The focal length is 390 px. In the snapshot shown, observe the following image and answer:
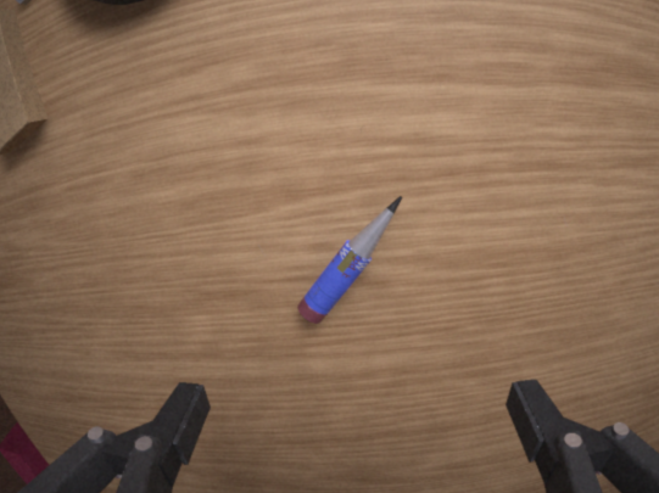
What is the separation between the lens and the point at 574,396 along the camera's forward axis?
0.862 feet

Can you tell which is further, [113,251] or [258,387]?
[258,387]

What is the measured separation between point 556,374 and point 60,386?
43.8cm

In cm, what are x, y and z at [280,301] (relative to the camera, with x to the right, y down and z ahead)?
(-3.1, 3.4, 24.1)

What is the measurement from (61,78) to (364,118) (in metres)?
0.197

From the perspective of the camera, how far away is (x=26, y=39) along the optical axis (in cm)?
18.3

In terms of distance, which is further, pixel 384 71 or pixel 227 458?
pixel 227 458

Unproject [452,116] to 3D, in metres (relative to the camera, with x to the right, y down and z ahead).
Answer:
(0.066, -0.070, 0.194)

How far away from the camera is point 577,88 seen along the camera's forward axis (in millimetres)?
180

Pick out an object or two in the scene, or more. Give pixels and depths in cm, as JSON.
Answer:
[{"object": "marker", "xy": [345, 268], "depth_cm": 21.1}]

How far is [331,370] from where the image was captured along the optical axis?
0.852 ft

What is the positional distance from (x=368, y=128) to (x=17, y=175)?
25.3 cm

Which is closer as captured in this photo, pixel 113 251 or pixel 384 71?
pixel 384 71

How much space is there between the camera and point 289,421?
28.2cm

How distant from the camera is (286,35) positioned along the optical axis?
0.183 metres

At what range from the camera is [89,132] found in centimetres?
20.7

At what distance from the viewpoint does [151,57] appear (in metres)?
0.190

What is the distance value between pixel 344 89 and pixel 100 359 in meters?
0.276
